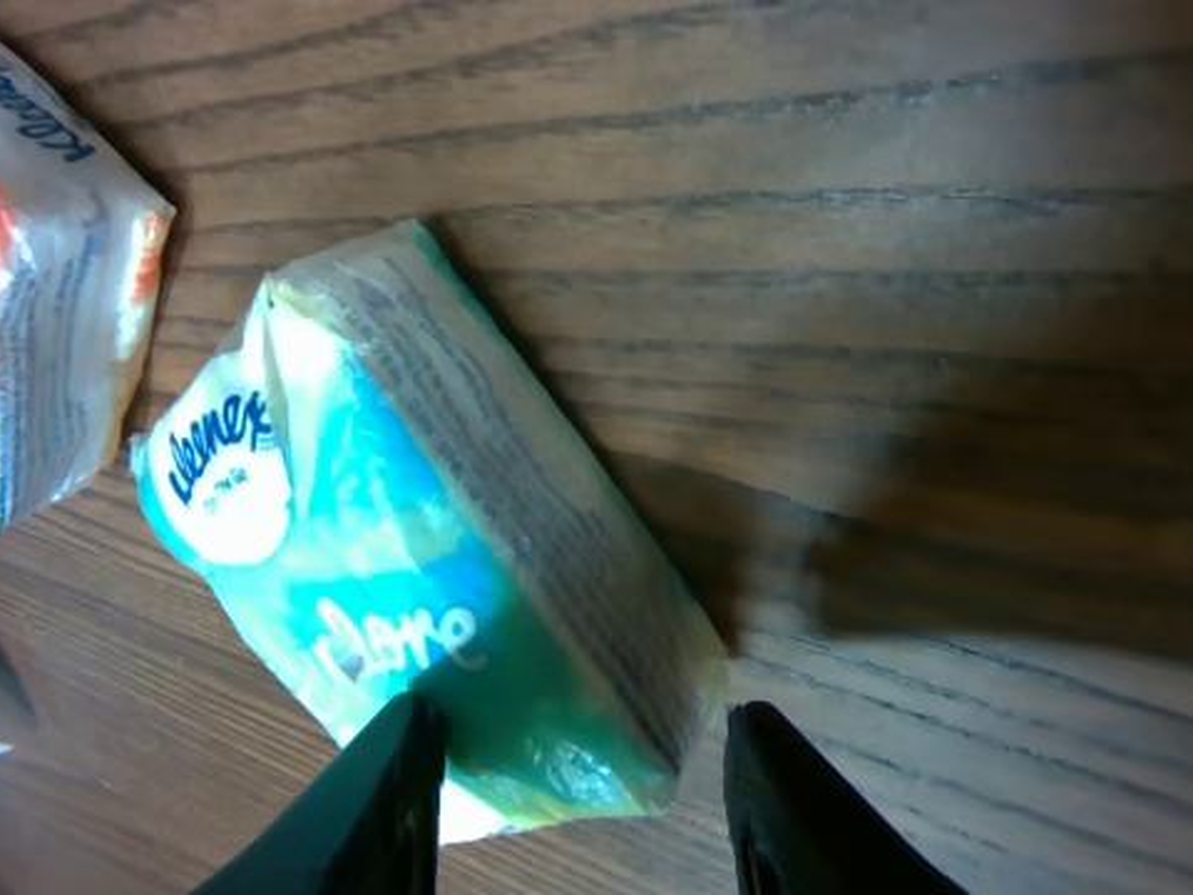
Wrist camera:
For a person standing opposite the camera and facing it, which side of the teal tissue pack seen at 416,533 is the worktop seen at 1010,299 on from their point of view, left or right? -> left
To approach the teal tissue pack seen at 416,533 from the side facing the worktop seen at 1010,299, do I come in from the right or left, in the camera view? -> right
